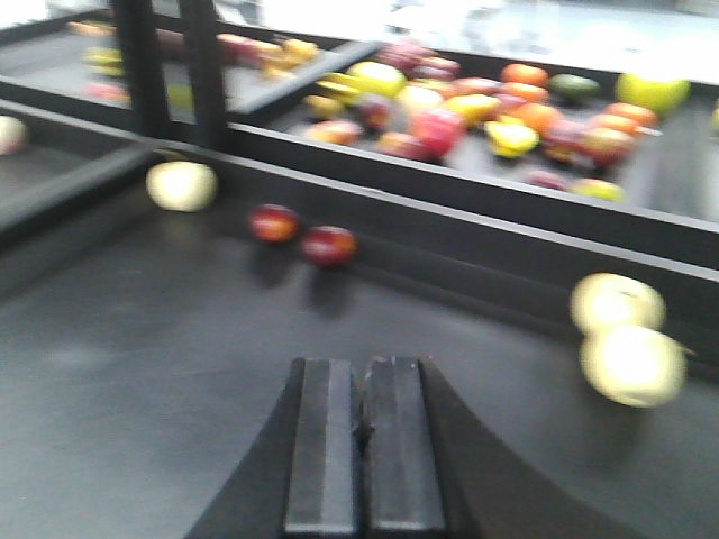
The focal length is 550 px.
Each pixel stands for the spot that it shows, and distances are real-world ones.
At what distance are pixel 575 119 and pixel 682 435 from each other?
86.5cm

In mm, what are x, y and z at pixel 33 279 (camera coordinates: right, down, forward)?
(-438, 35, 752)

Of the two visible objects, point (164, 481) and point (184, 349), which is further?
point (184, 349)

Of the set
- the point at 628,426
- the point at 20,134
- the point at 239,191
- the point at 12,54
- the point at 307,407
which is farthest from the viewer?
the point at 12,54

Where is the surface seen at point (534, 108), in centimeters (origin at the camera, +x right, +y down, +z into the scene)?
(35.1, -29.0, 111.3)

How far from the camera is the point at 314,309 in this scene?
27.99 inches

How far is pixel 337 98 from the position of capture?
4.291ft

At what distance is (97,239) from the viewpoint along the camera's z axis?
2.724ft

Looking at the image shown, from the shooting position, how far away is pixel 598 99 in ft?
4.446

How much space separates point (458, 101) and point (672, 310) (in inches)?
26.34

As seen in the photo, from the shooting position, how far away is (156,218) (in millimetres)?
900

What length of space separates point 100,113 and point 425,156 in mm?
686

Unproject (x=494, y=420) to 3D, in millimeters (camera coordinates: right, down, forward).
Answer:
(137, 169, 560)

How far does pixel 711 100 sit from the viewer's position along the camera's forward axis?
4.093 feet

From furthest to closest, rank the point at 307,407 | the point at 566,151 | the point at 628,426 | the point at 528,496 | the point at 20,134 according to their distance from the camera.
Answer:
1. the point at 20,134
2. the point at 566,151
3. the point at 628,426
4. the point at 307,407
5. the point at 528,496

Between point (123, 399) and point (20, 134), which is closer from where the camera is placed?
point (123, 399)

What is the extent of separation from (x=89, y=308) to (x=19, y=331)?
0.260 ft

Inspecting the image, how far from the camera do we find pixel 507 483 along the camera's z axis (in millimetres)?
78

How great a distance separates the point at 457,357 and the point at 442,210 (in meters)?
0.236

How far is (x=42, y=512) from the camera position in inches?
18.85

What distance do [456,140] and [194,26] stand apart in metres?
0.492

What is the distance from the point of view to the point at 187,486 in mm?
499

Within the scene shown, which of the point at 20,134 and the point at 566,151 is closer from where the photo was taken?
the point at 566,151
